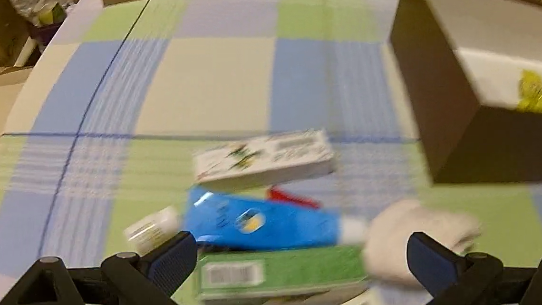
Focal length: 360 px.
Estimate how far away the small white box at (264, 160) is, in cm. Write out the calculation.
Real span ≈ 12.8 cm
Opposite edges: (194, 170), (333, 151)
Span in the image = √((333 - 194)² + (170 - 151)²) = 140 px
Depth = focal length · real span / span in the image = 360 · 12.8 / 140 = 32.9 cm
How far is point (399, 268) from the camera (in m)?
0.251
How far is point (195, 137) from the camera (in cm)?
35.6
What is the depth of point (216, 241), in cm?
25.0
